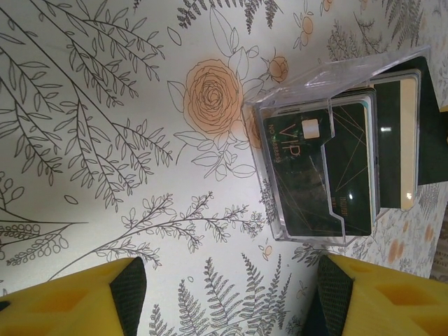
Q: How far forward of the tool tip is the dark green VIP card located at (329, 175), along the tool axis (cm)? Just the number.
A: 6.6
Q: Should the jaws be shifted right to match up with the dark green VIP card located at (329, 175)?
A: Yes.
